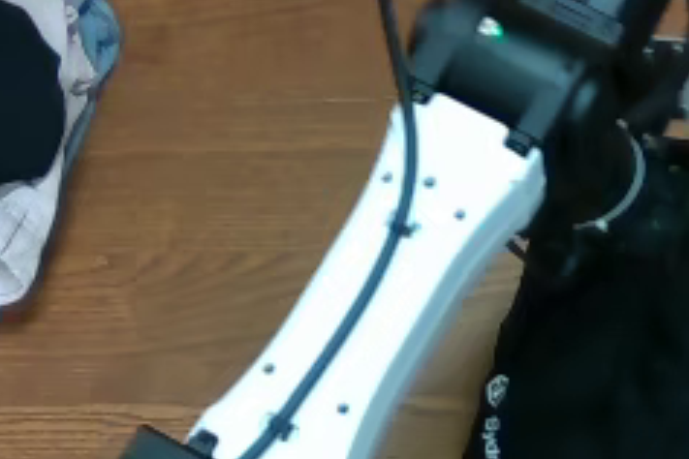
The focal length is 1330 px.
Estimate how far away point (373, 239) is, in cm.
52.4
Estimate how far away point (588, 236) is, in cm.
71.4
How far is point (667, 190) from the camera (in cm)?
69.9
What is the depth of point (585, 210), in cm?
68.0
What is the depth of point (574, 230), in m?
0.719
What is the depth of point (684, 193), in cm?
69.4
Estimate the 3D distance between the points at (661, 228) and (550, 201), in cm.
6.2
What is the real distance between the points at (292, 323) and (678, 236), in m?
0.250
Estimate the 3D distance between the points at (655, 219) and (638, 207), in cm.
1.1
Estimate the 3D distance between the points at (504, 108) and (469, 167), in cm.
2.9
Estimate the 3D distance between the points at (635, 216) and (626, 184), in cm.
2.8
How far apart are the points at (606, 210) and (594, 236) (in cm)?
3.0
